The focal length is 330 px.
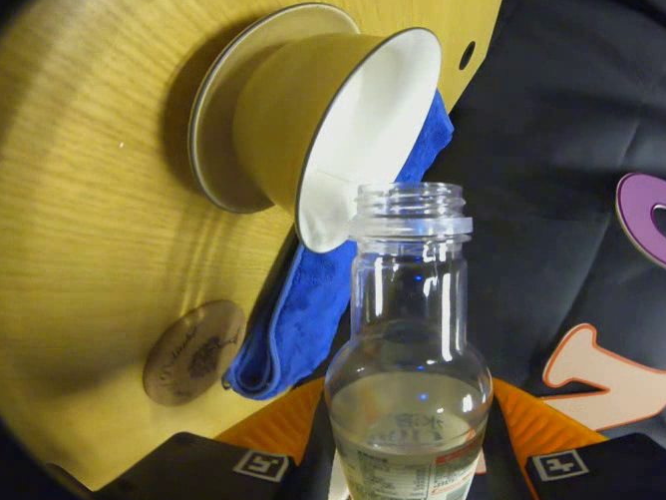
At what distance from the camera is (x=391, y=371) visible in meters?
0.09

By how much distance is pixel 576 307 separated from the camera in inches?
14.07

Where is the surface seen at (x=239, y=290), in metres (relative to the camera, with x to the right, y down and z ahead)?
(-0.071, 0.034, 0.230)

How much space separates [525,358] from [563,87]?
50.6cm

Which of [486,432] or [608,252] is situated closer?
[486,432]

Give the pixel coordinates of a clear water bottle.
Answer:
[409,339]

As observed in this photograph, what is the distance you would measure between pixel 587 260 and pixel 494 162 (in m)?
0.23

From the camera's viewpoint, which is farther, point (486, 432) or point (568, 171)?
point (568, 171)

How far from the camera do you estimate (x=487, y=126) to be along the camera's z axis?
16.38 inches

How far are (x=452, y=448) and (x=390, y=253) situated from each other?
0.250ft

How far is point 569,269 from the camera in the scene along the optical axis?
0.37 metres

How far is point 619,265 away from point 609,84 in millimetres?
382

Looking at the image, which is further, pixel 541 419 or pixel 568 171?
pixel 568 171

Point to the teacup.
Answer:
[332,129]

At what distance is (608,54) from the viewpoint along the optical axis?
30.0 cm

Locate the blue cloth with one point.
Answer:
[294, 318]

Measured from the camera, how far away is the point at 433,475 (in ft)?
0.27

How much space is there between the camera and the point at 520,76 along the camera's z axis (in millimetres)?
375

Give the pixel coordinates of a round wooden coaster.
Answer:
(192,353)

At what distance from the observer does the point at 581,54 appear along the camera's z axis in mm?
325

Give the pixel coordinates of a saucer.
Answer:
(220, 114)

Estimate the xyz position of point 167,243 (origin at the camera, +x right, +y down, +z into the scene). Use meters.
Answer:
(-0.087, -0.003, 0.151)
